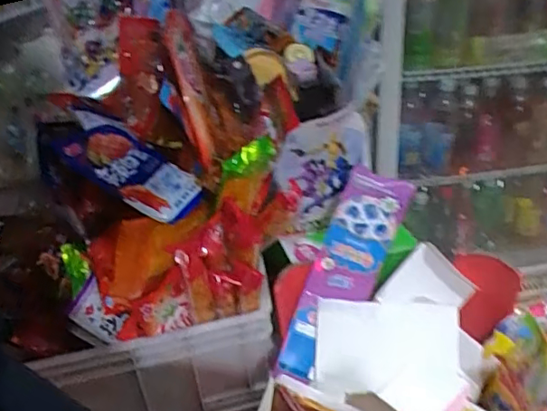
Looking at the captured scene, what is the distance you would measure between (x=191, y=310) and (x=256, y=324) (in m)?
0.093

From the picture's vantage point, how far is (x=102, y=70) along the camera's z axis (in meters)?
0.917

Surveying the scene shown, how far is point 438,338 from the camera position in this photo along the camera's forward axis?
2.680 feet

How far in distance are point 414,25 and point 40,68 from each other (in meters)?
0.675

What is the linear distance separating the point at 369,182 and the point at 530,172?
2.148ft

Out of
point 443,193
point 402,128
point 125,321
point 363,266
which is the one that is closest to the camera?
point 125,321

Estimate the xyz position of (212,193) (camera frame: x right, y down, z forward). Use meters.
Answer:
(-0.079, -0.016, 0.701)

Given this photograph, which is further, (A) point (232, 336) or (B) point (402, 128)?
(B) point (402, 128)

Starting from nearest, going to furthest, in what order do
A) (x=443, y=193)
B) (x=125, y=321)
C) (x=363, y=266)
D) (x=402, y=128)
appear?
(x=125, y=321)
(x=363, y=266)
(x=402, y=128)
(x=443, y=193)

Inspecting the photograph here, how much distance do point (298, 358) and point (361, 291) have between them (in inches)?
5.17

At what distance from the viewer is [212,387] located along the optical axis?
2.581 feet

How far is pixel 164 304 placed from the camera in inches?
27.28

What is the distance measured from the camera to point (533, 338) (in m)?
0.744

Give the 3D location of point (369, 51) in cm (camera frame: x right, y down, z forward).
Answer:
(14.2, -22.9, 81.1)

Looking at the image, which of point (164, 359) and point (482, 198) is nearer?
point (164, 359)

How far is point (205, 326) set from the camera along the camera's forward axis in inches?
28.55

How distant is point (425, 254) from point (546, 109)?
2.253ft

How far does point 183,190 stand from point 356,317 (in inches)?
12.74

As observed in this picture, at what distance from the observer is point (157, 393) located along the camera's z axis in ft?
2.539

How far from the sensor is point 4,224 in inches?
33.40

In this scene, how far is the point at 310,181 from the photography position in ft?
2.712

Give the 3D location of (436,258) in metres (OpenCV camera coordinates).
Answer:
(0.236, 0.077, 0.794)

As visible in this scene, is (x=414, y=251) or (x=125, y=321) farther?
(x=414, y=251)
